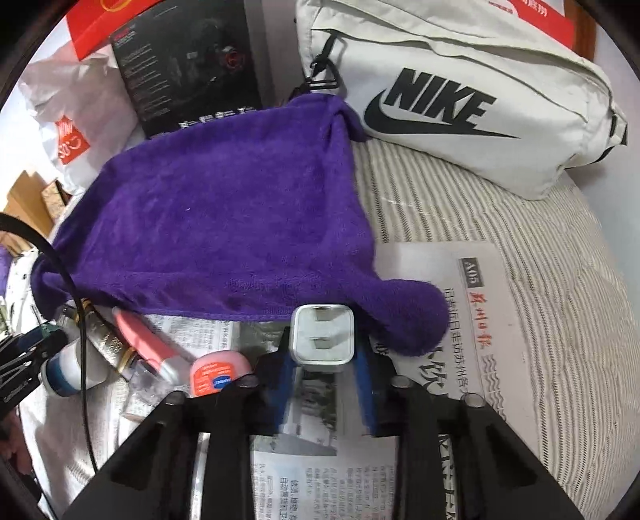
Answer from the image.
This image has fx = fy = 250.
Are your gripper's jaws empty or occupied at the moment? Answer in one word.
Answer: Occupied
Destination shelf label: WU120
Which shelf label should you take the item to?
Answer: The item should go to the shelf labelled WU120.
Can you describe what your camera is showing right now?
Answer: My black gripper is holding a small white plug over a cluttered surface with newspaper, a purple towel, assorted small containers and a white bag on striped fabric.
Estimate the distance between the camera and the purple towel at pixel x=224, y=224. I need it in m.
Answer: 0.172
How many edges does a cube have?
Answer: Twelve edges
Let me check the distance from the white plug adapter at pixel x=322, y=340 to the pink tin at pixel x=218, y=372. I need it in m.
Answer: 0.054
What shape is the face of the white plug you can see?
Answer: A square with rounded corners
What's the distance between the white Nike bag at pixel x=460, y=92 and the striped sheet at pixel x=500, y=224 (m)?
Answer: 0.115
